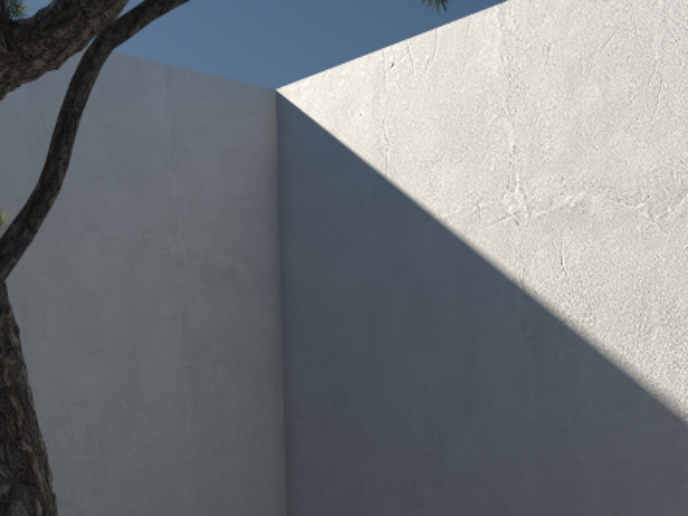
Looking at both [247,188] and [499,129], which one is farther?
[247,188]

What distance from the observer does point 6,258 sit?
120 centimetres

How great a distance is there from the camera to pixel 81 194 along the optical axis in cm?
543

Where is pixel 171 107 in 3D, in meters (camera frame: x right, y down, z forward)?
(-0.72, -0.62, 5.82)

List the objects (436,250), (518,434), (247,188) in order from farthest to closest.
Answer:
(247,188)
(436,250)
(518,434)

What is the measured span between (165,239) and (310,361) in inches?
32.5

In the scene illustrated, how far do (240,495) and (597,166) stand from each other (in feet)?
6.56

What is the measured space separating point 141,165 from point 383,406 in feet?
4.58

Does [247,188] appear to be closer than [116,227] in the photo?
No

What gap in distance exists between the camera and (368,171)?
5798 mm

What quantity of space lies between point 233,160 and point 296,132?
318 millimetres

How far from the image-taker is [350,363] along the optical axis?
5741 mm

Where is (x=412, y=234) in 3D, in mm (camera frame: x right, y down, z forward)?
(270, -87, 5579)

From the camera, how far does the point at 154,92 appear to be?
227 inches

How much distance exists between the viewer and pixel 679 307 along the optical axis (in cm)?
469

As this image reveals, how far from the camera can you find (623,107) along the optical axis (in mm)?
4947

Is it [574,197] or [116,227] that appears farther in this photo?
[116,227]

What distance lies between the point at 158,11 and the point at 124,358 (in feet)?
14.2

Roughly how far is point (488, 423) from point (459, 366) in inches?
10.4

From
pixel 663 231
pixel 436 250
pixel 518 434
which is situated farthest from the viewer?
pixel 436 250

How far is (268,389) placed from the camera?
5.96m

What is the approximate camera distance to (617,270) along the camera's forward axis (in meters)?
4.88

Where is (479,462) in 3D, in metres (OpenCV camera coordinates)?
(0.51, 0.77, 5.20)
